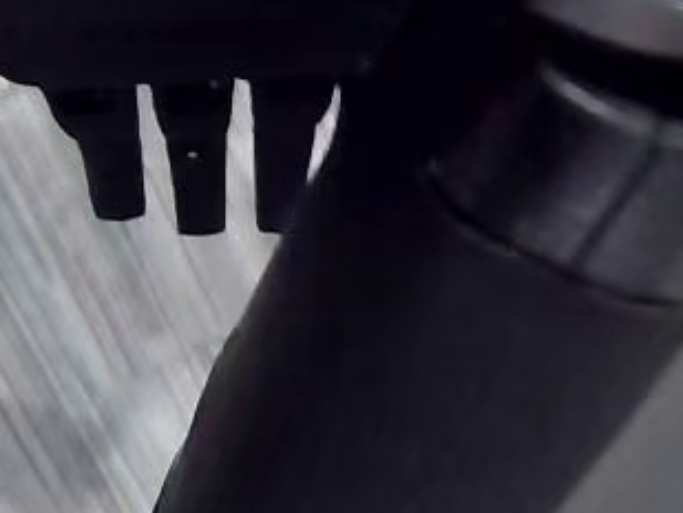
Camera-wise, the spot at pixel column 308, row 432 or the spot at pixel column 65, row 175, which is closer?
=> The spot at pixel column 308, row 432
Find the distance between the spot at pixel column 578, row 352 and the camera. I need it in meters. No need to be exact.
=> About 0.06 m
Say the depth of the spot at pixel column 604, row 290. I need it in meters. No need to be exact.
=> About 0.06 m
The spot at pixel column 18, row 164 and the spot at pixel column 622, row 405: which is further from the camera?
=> The spot at pixel column 18, row 164
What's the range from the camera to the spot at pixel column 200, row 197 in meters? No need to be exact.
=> About 0.19 m
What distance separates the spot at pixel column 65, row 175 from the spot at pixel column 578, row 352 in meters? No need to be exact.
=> About 0.63 m
